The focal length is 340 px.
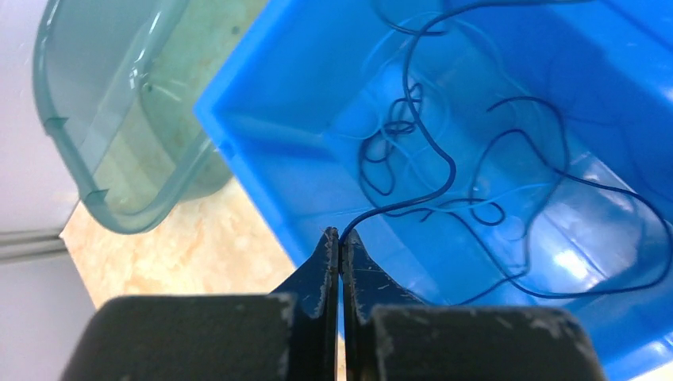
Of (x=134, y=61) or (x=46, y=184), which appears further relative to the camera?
(x=46, y=184)

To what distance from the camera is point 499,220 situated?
21.7 centimetres

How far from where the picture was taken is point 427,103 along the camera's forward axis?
0.775 ft

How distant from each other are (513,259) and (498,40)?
130 millimetres

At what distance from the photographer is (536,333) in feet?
0.109

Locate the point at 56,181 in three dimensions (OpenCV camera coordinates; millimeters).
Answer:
(-376, -12, 446)

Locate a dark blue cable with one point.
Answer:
[444,159]

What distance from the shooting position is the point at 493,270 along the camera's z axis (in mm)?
220

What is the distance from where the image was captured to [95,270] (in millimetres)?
437

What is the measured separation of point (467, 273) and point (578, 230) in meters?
0.070

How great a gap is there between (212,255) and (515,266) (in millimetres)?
270

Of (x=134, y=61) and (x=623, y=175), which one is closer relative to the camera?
(x=623, y=175)

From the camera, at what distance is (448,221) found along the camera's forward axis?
23.2cm

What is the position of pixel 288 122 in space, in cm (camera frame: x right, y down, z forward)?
(-3.6, -4.6, 23.3)

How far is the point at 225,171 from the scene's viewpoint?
30.6cm

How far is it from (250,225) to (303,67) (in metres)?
0.170

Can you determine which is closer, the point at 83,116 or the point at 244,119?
the point at 244,119

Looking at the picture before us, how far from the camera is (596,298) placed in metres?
0.195
